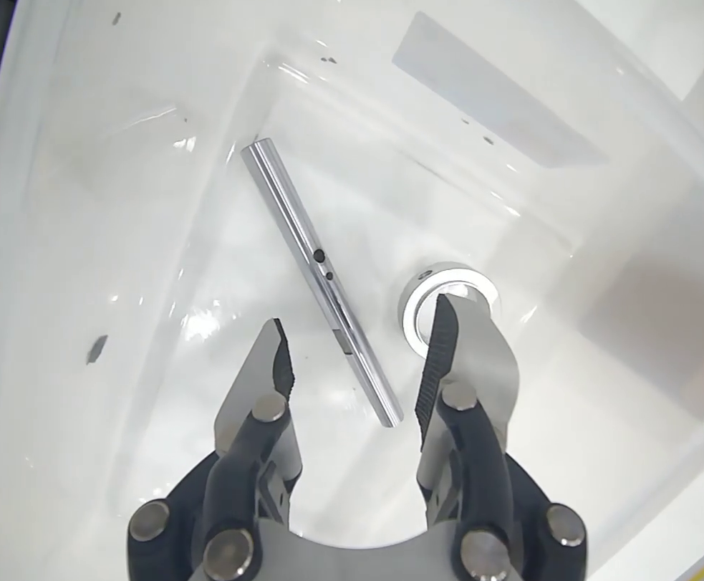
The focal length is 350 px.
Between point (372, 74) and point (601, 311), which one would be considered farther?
point (601, 311)

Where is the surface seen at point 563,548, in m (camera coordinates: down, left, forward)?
(0.048, -0.039, 0.057)

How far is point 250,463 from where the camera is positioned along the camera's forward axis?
0.069m

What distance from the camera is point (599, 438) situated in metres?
0.217

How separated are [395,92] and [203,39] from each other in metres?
0.079

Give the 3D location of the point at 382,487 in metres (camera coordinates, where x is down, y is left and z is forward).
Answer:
(0.133, -0.019, 0.217)

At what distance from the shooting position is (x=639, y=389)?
0.207 meters

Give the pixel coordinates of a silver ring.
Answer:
(424,287)

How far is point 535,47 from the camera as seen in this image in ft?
0.476

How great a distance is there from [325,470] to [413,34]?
0.770 ft

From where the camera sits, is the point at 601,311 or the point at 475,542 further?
the point at 601,311

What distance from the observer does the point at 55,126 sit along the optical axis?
142mm

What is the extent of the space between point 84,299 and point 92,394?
0.055m

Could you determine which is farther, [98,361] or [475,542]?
[98,361]

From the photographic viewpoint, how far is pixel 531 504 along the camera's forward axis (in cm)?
6.5

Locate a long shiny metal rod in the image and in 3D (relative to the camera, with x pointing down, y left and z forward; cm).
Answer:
(314, 272), at (-0.5, 1.9, 16.8)

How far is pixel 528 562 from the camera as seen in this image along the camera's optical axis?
58mm

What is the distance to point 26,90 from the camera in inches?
5.41

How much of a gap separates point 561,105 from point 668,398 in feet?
0.678
